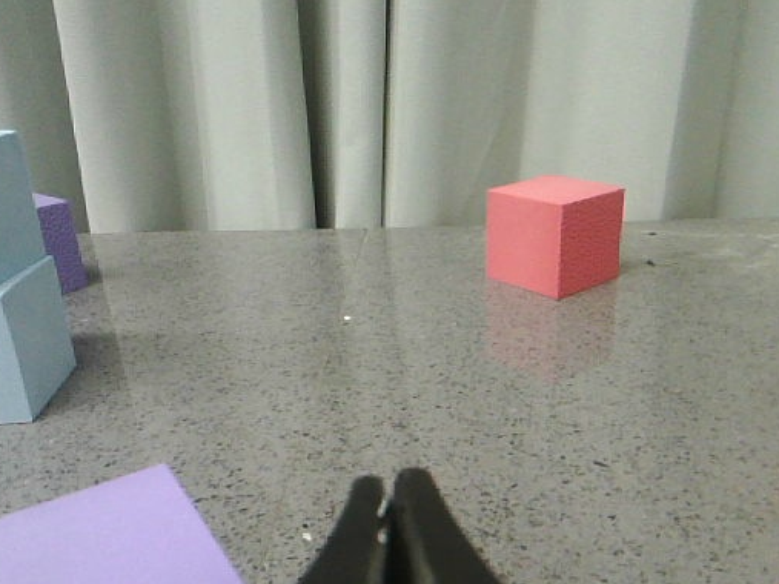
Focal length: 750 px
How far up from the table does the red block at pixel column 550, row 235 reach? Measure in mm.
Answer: 59
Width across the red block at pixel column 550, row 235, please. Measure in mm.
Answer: 83
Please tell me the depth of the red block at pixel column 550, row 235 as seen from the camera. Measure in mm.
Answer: 454
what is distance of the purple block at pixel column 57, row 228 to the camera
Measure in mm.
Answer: 495
